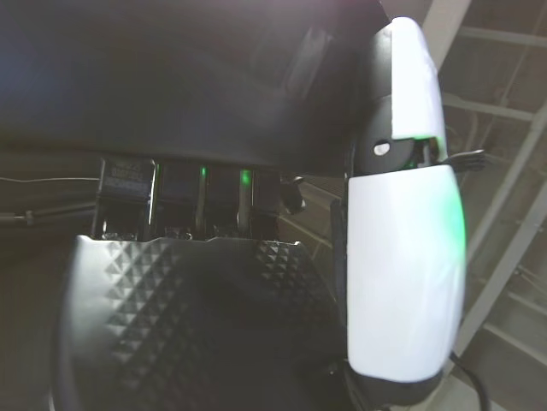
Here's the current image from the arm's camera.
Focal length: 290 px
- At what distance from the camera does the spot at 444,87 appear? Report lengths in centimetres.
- around 207.9 centimetres
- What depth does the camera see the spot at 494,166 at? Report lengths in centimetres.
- around 200.3 centimetres
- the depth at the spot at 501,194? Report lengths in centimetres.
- around 171.9 centimetres
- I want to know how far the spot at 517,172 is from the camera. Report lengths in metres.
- around 1.686 metres
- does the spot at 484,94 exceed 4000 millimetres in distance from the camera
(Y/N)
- N
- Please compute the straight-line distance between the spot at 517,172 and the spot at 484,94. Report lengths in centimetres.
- around 68.6 centimetres
